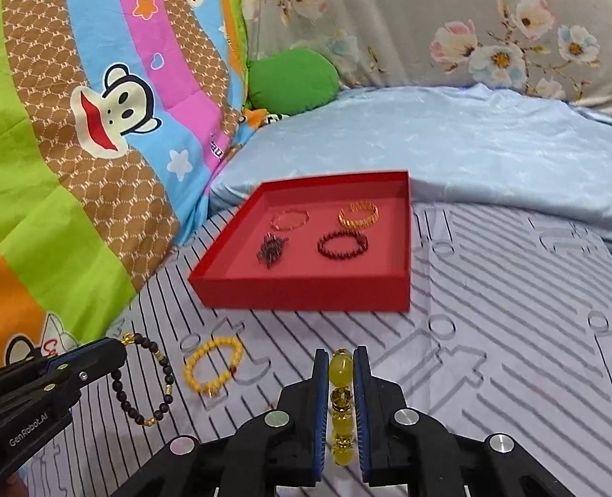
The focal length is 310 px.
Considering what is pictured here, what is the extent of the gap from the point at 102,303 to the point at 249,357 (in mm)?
270

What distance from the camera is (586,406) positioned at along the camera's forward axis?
14.3 cm

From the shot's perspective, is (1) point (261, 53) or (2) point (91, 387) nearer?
(2) point (91, 387)

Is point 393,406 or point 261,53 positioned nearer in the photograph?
point 393,406

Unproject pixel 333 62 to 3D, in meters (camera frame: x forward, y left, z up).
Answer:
(1.062, -0.087, 0.746)

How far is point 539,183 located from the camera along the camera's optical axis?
1.225ft

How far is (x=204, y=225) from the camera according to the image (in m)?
0.55

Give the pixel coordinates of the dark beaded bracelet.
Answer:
[141, 381]

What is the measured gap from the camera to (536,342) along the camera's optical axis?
0.21 m

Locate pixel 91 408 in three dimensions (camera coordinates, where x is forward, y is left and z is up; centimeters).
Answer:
(26.5, 26.6, -17.8)

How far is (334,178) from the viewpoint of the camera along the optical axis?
18.73 inches

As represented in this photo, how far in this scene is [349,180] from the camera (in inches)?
18.51

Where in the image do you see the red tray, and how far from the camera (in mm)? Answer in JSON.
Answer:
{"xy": [300, 292], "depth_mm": 297}

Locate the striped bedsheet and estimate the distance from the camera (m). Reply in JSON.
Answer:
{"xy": [513, 346], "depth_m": 0.216}

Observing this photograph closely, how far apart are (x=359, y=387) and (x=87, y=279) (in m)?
0.46

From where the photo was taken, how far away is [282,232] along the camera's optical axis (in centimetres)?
45.7

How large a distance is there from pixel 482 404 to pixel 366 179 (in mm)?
358

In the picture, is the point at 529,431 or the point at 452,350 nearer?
the point at 529,431

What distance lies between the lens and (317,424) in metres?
0.07
